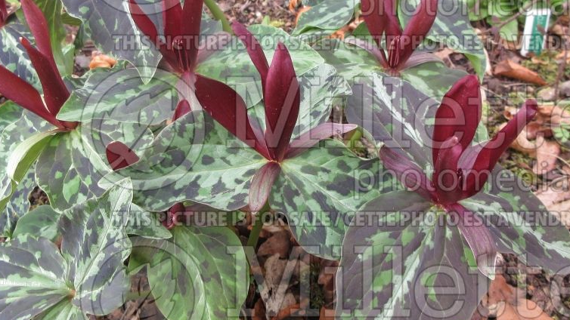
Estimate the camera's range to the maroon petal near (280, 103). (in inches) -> approx. 15.0 inches
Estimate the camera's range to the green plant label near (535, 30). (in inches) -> approx. 27.1 inches
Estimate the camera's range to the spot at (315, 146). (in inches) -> approx. 16.4 inches
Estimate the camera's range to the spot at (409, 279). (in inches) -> approx. 14.8 inches
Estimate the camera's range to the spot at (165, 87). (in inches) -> approx. 16.9 inches
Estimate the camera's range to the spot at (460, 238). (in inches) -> approx. 15.2 inches
